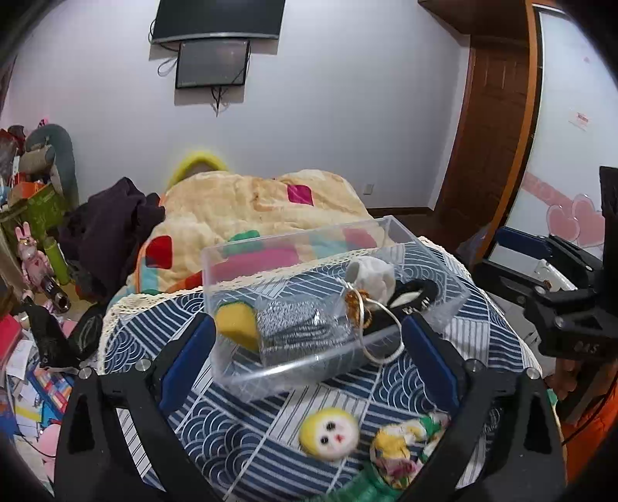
camera range to the yellow round-faced plush near (329,433) (cm): 14.1
the white pouch near (373,279) distance from lens (cm): 20.6
the black sock near (419,294) vs the cream quilt near (255,209) nearer: black sock
straight-line distance the yellow round-faced plush near (329,433) to the white pouch near (373,279) (cm): 13.8
the yellow sponge near (236,323) distance to camera (cm): 19.1
lens-to-wooden door near (487,128) distance (cm): 141.4
sensor-to-pixel (134,146) distance (cm): 102.5
